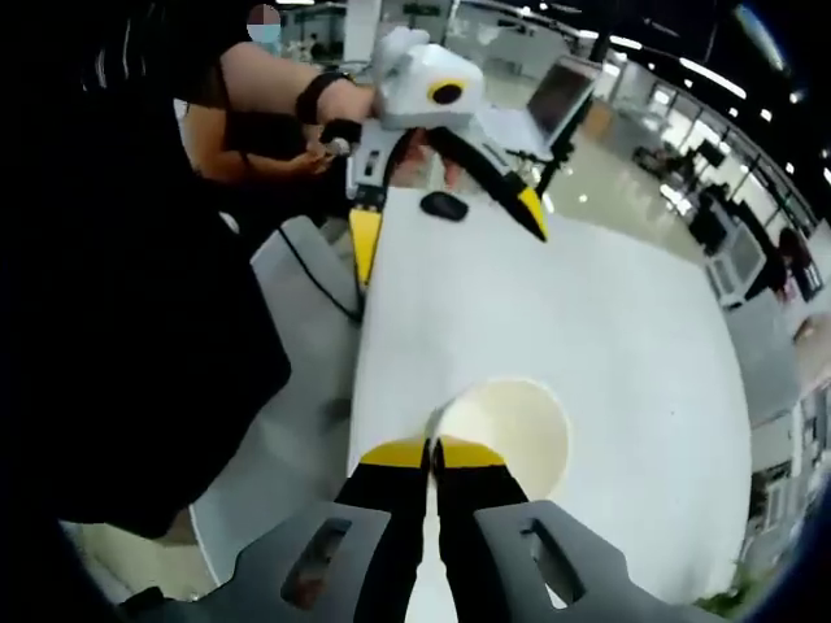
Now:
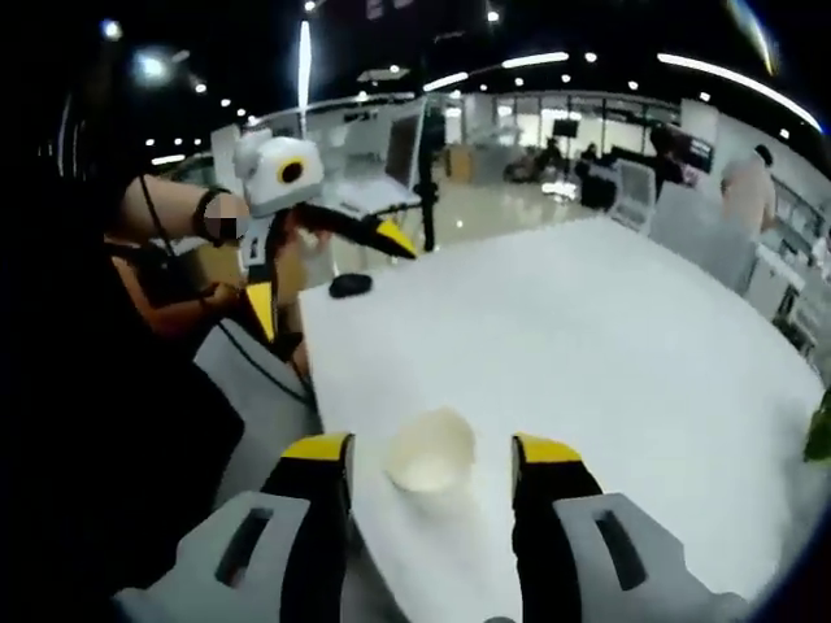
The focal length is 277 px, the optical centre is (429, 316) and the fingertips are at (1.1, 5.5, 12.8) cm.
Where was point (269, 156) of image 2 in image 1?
[424, 67]
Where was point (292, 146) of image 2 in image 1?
[457, 66]
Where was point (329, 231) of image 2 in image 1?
[460, 166]
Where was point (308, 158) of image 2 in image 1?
[470, 85]
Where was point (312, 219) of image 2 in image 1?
[445, 146]
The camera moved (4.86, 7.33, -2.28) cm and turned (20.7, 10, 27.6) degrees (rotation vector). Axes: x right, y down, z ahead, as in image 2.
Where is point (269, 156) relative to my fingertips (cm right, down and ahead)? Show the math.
Match in image 1: (424, 67)
Lens distortion: too large to triangulate
Depth ≈ 18.1 cm
Right of the camera ≈ -13.9 cm
Down from the camera ≈ -13.9 cm
Offset = (right, down, depth) - fingertips = (-13.9, -13.9, 18.1) - (1.1, 5.5, 12.8) = (-15.0, -19.4, 5.3) cm
Between the fingers? no
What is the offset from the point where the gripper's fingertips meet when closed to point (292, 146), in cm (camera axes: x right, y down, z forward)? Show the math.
Match in image 1: (457, 66)
Lens distortion: too large to triangulate
Depth ≈ 19.1 cm
Right of the camera ≈ -12.3 cm
Down from the camera ≈ -15.3 cm
Offset = (right, down, depth) - fingertips = (-12.3, -15.3, 19.1) - (1.1, 5.5, 12.8) = (-13.4, -20.8, 6.3) cm
Between the fingers? no
